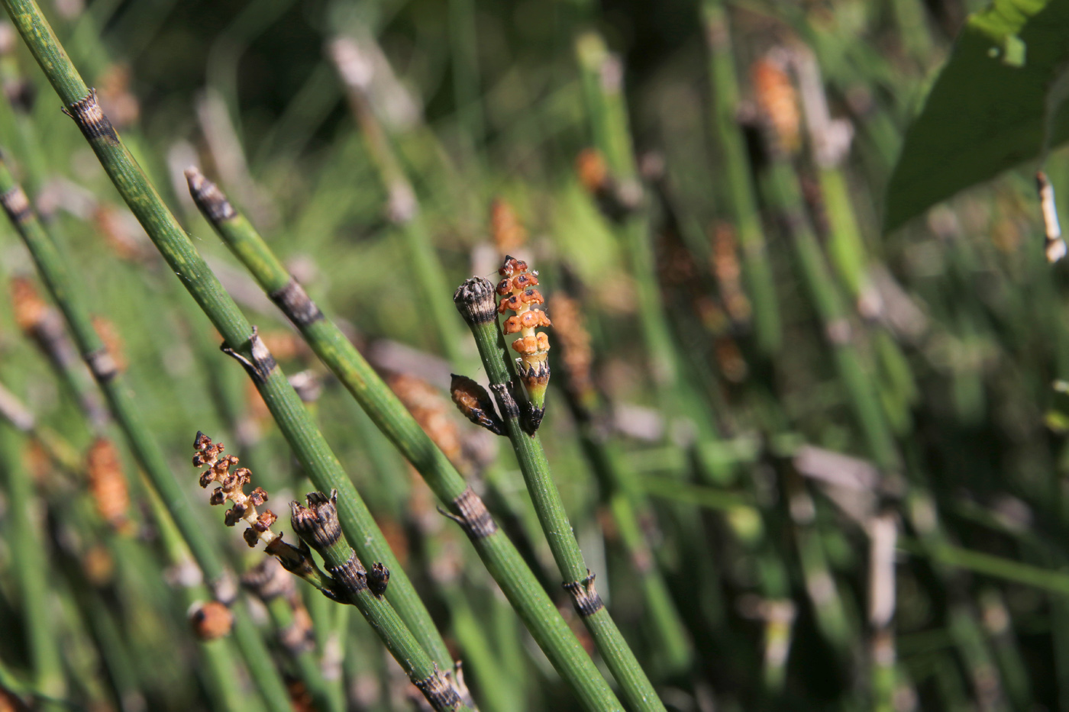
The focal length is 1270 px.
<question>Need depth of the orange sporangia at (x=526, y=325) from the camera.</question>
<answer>Roughly 6.5 inches.</answer>
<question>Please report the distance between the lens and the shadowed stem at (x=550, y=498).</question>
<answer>Roughly 6.8 inches.</answer>
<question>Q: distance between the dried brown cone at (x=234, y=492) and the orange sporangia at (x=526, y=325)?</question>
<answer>Roughly 1.8 inches.</answer>
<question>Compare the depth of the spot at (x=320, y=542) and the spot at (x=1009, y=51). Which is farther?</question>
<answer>The spot at (x=1009, y=51).</answer>
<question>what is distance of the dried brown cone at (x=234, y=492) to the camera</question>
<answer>Roughly 6.7 inches.</answer>
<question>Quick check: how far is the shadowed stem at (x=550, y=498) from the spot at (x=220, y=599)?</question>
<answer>Roughly 3.2 inches.</answer>
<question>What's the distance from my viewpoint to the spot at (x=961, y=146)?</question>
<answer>Roughly 8.8 inches.</answer>
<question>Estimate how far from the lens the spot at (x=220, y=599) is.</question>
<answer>Roughly 8.9 inches.</answer>
